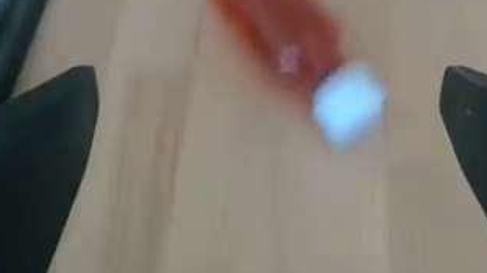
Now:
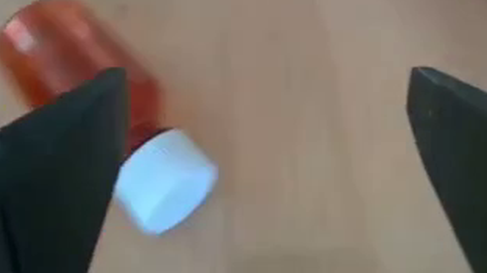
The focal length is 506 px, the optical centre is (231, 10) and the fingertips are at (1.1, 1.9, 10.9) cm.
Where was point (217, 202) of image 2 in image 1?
[380, 126]
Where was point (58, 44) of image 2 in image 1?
out of view
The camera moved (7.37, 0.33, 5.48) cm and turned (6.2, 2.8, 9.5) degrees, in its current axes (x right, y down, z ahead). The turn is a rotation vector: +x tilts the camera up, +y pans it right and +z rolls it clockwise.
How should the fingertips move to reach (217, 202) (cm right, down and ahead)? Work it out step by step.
Same point in image 1: (380, 126)
Lens distortion: small
Corrected for the turn = (380, 126) rotated by (-6.2, -2.8, -9.5) degrees = (379, 158)
Disparity in x = 379 - 217 = 162 px
Pixels from centre = 379 - 231 = 148 px
Depth = (focal length * move right - pixels from centre * move ahead) / disparity = (506 * 7.37 - 148 * 5.48) / 162 = (3729.22 - 811.04) / 162 = 2918.18 / 162 = 18.0 cm
Right of the camera = (x - centre x) * depth / focal length = (217 - 231) * 18.0 / 506 = -0.5 cm
Down from the camera = (y - centre y) * depth / focal length = (202 - 10) * 18.0 / 506 = 6.8 cm
Offset = (right, down, depth) - fingertips = (-0.5, 6.8, 18.0) - (1.1, 1.9, 10.9) = (-1.6, 4.9, 7.1) cm
Between the fingers? no
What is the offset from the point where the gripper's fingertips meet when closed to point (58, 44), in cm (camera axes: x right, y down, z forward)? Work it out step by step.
Same point in image 1: out of view, so can't triangulate
Depth by eye: about 20.1 cm
Right of the camera = (x - centre x) * depth / focal length = (58 - 231) * 20.1 / 506 = -6.9 cm
Down from the camera = (y - centre y) * depth / focal length = (44 - 10) * 20.1 / 506 = 1.4 cm
Offset = (right, down, depth) - fingertips = (-6.9, 1.4, 20.1) - (1.1, 1.9, 10.9) = (-8.0, -0.5, 9.2) cm
Between the fingers? no
